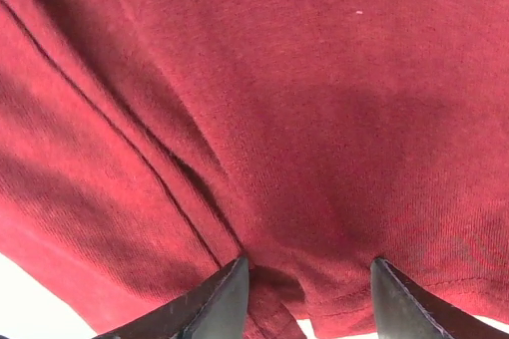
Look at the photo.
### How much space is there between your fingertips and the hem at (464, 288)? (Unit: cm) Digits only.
6.0

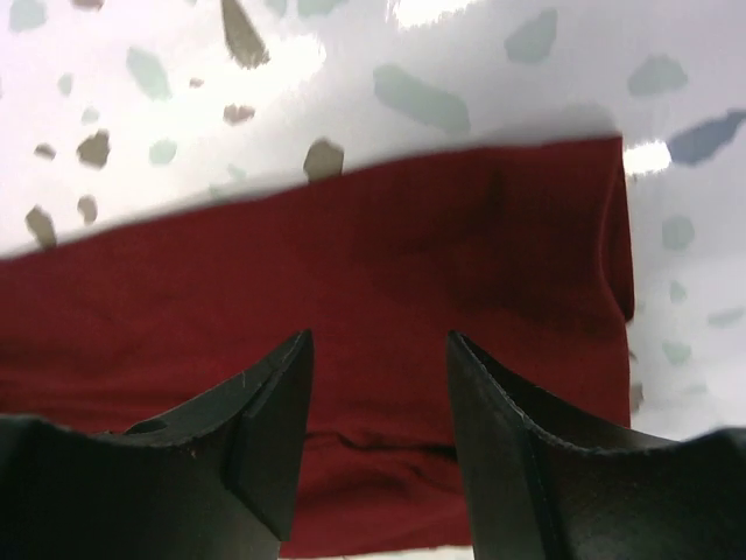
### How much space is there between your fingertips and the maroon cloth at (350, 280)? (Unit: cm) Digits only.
3.7

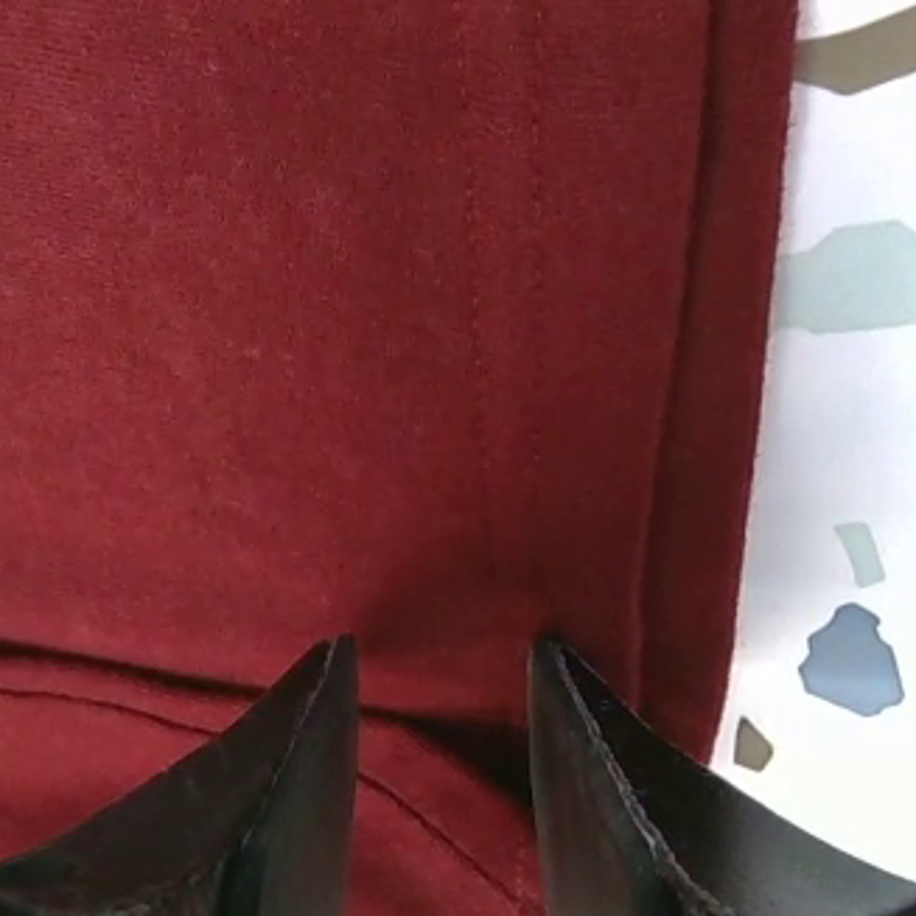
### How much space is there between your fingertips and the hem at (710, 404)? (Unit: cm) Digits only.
5.7

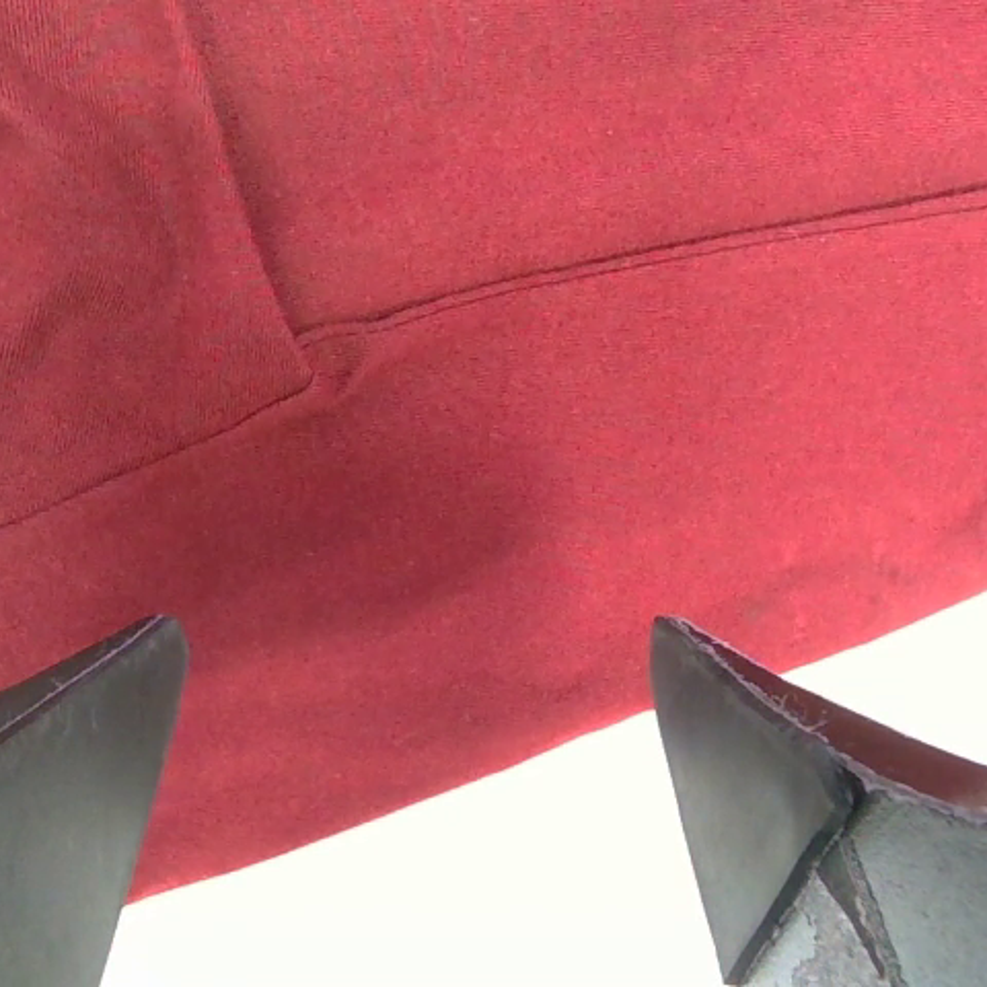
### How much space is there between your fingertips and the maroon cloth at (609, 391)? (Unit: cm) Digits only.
7.1

